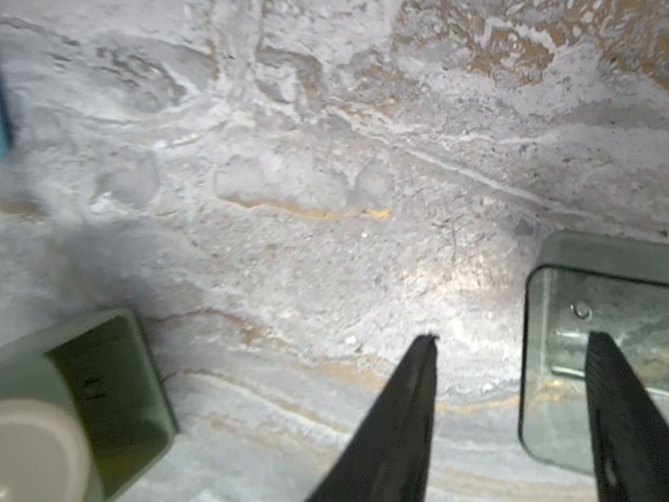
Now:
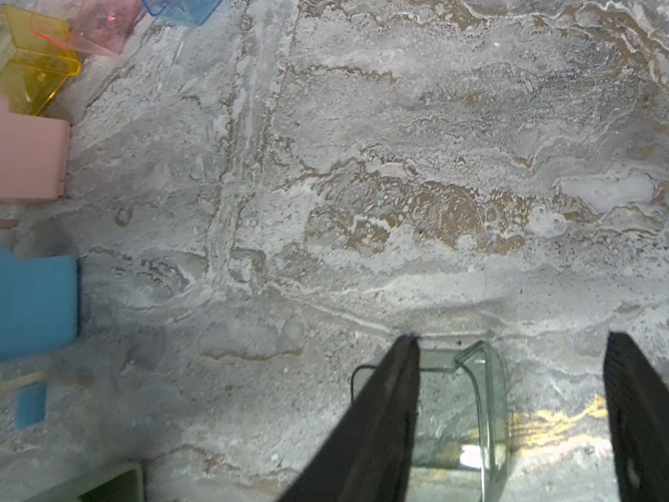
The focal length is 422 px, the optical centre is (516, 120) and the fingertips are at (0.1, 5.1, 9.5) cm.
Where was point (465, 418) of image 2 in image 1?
[661, 331]
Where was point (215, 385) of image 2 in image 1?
[248, 240]
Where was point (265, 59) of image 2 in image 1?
out of view
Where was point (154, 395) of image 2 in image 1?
[150, 242]
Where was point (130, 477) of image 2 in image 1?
[122, 329]
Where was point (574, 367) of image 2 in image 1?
out of view
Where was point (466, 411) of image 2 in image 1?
[664, 323]
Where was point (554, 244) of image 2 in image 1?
out of view
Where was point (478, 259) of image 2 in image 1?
out of view
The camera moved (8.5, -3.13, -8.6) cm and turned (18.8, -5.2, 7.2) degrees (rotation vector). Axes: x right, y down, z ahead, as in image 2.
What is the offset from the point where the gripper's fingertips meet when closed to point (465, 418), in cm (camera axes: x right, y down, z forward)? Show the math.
In image 1: (661, 331)
Lens distortion: small
Corrected for the turn = (661, 331) rotated by (-18.8, 5.2, -7.2) degrees = (797, 532)
Shift in x = 797 - 465 = 332 px
Pixels from centre = 797 - 516 = 281 px
Depth = (focal length * move right - pixels from centre * move ahead) / shift = (422 * 8.5 - 281 * (-8.6)) / 332 = (3587 - (-2416.6)) / 332 = 6003.6 / 332 = 18.1 cm
Right of the camera ≈ -2.2 cm
Down from the camera ≈ 11.9 cm
Offset = (right, down, depth) - fingertips = (-2.2, 11.9, 18.1) - (0.1, 5.1, 9.5) = (-2.3, 6.8, 8.6) cm
Between the fingers? no
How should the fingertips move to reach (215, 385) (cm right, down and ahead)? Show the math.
In image 1: (248, 240)
Lens distortion: small
Corrected for the turn = (248, 240) rotated by (-18.8, 5.2, -7.2) degrees = (286, 436)
Shift in x = 286 - 215 = 71 px
Pixels from centre = 286 - 516 = -230 px
Depth = (focal length * move right - pixels from centre * move ahead) / shift = (422 * 8.5 - (-230) * (-8.6)) / 71 = (3587 - 1978) / 71 = 1609 / 71 = 22.7 cm
Right of the camera ≈ -16.2 cm
Down from the camera ≈ 13.4 cm
Offset = (right, down, depth) - fingertips = (-16.2, 13.4, 22.7) - (0.1, 5.1, 9.5) = (-16.3, 8.3, 13.2) cm
Between the fingers? no
